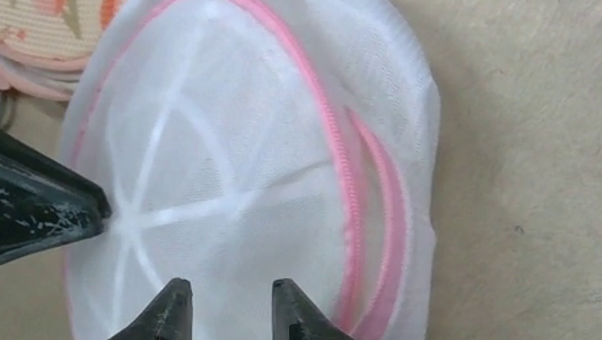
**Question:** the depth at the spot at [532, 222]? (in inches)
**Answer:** ~7.0 in

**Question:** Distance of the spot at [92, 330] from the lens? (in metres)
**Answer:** ~0.200 m

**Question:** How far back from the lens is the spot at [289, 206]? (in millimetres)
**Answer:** ~160 mm

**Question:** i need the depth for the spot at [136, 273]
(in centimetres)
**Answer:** ~18.0 cm

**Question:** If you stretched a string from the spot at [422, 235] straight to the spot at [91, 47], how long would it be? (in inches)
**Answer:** ~7.5 in

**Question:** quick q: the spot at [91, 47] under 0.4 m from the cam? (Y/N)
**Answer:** Y

